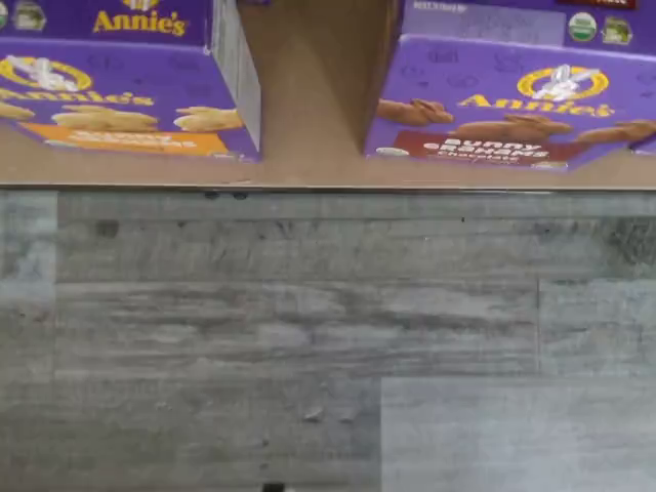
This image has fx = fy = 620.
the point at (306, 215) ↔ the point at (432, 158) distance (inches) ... 4.9
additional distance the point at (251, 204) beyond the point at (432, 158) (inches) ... 3.3
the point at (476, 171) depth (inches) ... 16.4
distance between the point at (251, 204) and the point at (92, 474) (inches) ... 9.3
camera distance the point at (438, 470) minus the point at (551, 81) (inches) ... 9.1
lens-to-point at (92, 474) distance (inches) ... 18.5
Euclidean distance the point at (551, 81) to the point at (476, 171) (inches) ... 6.7
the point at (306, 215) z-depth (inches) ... 19.0
